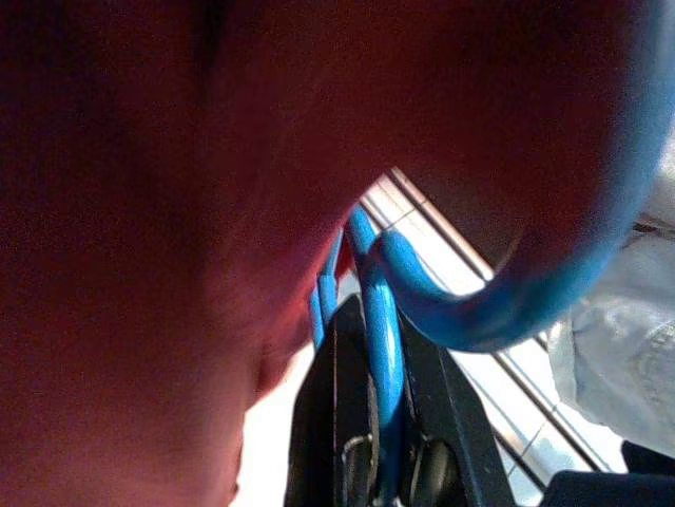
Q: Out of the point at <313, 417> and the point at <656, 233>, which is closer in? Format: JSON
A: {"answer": "point at <313, 417>"}
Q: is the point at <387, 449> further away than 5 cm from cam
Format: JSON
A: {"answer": true}
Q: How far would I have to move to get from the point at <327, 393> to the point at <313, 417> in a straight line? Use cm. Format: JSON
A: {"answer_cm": 0.5}
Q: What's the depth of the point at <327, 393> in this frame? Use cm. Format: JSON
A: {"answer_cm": 6.9}
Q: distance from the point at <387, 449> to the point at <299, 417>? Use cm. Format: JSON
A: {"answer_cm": 1.6}
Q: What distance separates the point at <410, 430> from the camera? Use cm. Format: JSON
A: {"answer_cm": 6.8}
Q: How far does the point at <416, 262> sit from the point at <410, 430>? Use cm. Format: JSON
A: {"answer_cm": 2.7}
